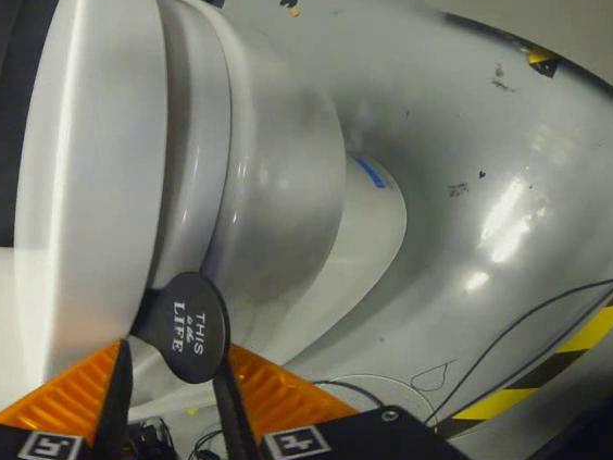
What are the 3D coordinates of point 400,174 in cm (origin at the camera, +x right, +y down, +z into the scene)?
(14.3, -8.7, 51.3)

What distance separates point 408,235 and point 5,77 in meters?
1.033

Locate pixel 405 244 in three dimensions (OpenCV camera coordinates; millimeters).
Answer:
(144, 25, 496)

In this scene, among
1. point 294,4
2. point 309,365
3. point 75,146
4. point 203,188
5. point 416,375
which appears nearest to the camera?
point 75,146

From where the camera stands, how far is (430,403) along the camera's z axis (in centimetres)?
42.4

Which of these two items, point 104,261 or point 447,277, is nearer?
point 104,261

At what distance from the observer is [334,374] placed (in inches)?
20.56

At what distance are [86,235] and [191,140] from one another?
0.202ft

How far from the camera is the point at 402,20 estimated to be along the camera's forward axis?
1.635 ft

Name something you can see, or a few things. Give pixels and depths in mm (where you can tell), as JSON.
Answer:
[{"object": "white lid", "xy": [87, 162], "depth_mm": 100}, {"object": "glossy grey floor", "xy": [502, 150]}]

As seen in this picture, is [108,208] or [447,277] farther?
[447,277]

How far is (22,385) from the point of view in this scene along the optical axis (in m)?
0.303

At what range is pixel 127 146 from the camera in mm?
109

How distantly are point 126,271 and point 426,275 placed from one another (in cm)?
42.5

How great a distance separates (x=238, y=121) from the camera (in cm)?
15.0

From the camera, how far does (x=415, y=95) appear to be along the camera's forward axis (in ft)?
1.635

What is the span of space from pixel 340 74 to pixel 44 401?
644 millimetres

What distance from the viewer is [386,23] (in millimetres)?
518
